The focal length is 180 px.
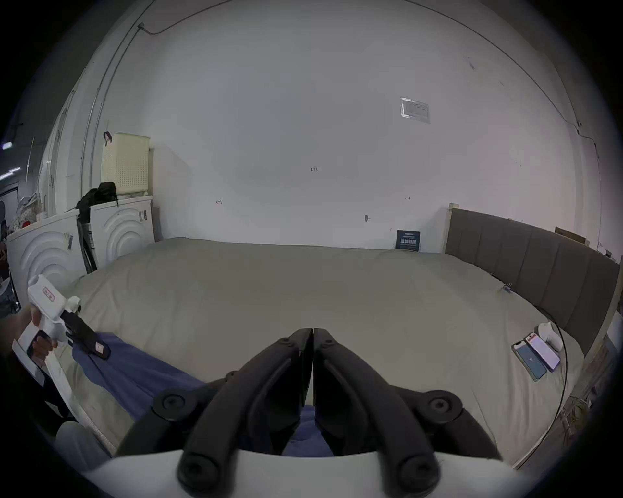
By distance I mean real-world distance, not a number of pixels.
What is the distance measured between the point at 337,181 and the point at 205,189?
0.896 metres

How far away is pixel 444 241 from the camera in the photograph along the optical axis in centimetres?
107.2

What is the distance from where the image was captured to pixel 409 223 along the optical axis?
111.1 centimetres

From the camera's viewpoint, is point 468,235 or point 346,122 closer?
point 468,235

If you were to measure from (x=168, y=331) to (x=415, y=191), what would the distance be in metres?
1.374

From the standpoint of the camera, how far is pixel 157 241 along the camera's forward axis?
1.232m

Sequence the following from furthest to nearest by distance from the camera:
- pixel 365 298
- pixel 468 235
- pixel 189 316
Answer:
pixel 468 235, pixel 365 298, pixel 189 316

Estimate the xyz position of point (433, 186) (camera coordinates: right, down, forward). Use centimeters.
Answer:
(82.4, -42.7, 103.0)

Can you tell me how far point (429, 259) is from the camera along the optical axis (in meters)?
0.881

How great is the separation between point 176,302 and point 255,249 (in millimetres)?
595

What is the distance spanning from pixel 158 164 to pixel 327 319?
1.669 m

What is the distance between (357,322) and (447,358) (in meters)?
0.237

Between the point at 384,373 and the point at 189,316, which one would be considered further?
the point at 189,316

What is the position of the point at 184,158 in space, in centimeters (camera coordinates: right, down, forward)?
(-93.5, -67.0, 104.4)

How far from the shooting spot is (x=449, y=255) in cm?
93.6

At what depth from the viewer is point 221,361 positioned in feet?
0.926

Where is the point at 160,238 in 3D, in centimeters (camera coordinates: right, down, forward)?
(-128.3, -9.5, 122.9)

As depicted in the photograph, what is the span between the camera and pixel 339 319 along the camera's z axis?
0.438 m

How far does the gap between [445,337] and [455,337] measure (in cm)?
2.9

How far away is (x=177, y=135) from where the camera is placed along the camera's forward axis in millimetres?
988

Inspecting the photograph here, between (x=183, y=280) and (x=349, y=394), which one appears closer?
(x=349, y=394)

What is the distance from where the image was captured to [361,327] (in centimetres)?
40.7

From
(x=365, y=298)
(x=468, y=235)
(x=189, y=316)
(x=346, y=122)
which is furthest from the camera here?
(x=346, y=122)
